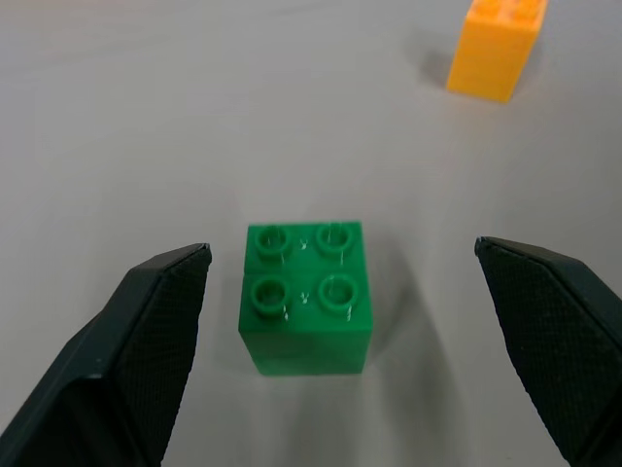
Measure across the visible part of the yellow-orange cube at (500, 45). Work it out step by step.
Actual size: about 3.2 cm
Opposite edges: (460, 34), (529, 54)
Size in pixels = sqrt((529 - 460)^2 + (54 - 34)^2) = 72 px
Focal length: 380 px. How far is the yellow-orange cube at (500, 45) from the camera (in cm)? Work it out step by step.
Distance from the camera = focal length * actual size / size in pixels = 380 * 3.2 / 72 = 16.9 cm
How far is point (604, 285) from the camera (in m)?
0.07
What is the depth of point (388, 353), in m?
0.12
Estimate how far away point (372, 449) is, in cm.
10.7
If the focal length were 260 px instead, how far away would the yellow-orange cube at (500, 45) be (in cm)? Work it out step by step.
Distance from the camera = focal length * actual size / size in pixels = 260 * 3.2 / 72 = 11.6 cm
